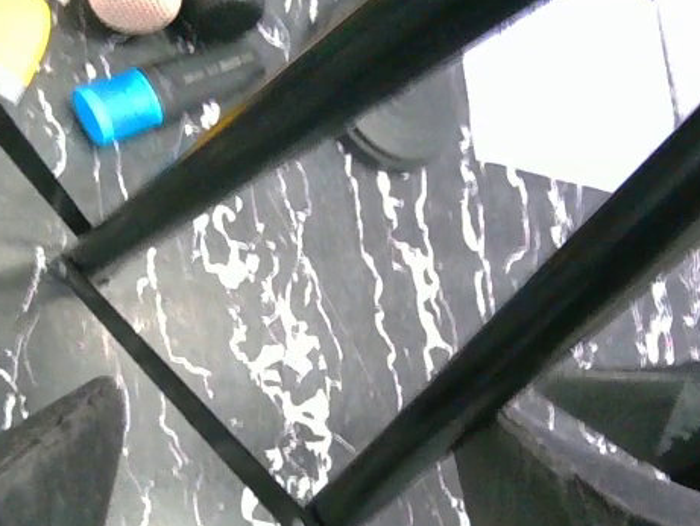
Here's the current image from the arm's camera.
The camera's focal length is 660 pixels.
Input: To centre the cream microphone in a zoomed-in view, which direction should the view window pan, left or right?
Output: Left
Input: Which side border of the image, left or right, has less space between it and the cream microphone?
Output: Left
